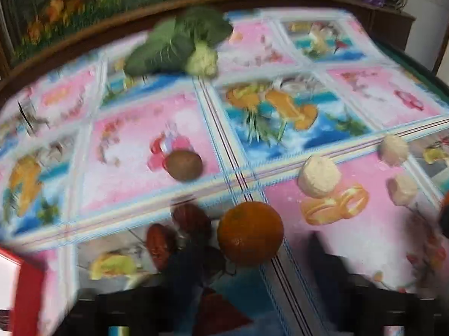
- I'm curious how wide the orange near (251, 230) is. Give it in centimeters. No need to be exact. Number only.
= 3
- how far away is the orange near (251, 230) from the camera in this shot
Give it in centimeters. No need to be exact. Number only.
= 11
